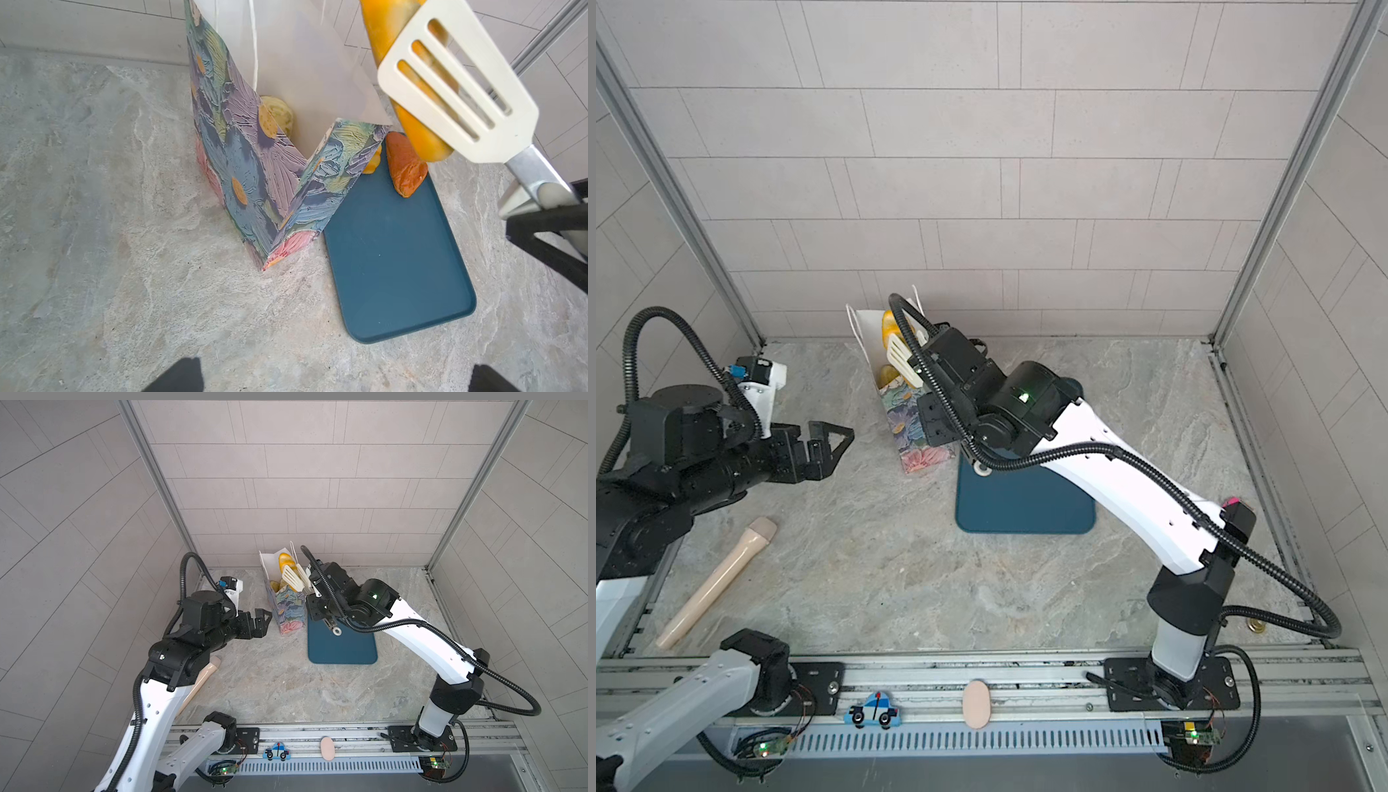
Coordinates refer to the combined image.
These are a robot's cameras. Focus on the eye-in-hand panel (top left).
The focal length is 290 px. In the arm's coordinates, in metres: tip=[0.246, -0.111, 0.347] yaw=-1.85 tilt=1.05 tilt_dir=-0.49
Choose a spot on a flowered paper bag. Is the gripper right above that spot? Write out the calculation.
Flowered paper bag: pixel (250, 163)
Going straight down, the gripper lands at: (240, 389)
Error right in the image ≈ -0.035 m (measured parallel to the ground, though from here the point appears right of the landing spot)
Error up in the image ≈ 0.185 m
Image right, in the arm's axes = (cos(yaw), sin(yaw)) = (cos(-1.85), sin(-1.85)) = (-0.276, -0.961)
Image up, in the arm's axes = (-sin(yaw), cos(yaw)) = (0.961, -0.276)
Move = error right * image right + error up * image up = -0.035 * (-0.276, -0.961) + 0.185 * (0.961, -0.276) = (0.187, -0.017) m
Target = tip + move = (0.246, -0.111) + (0.187, -0.017) = (0.433, -0.128) m
Length of the move = sqrt(0.187^2 + (-0.017)^2) = 0.188 m
Lined up (within 0.02 m)? 0.188 >= 0.02, so no
